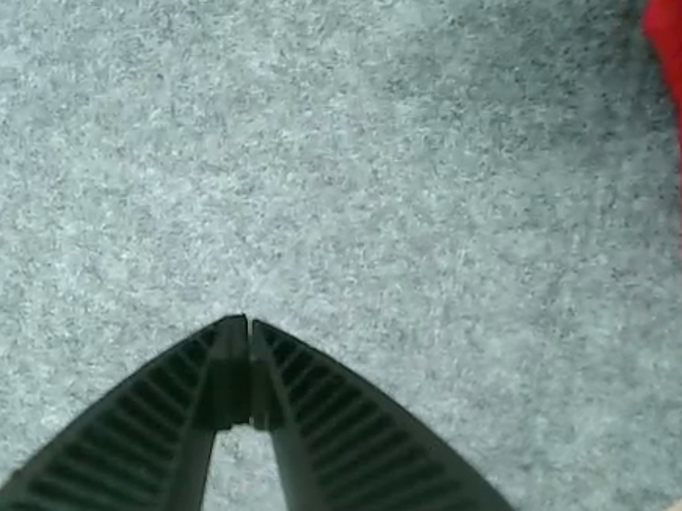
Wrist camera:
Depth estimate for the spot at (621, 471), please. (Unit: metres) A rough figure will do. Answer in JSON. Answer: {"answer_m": 0.24}
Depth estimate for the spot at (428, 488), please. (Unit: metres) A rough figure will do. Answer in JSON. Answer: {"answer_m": 0.09}
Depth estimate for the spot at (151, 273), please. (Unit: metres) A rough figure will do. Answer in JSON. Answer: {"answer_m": 0.26}
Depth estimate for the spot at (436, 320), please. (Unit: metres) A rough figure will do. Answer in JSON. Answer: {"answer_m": 0.25}
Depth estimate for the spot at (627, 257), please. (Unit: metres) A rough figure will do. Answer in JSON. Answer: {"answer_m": 0.23}
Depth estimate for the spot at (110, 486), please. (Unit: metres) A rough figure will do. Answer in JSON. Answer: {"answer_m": 0.09}
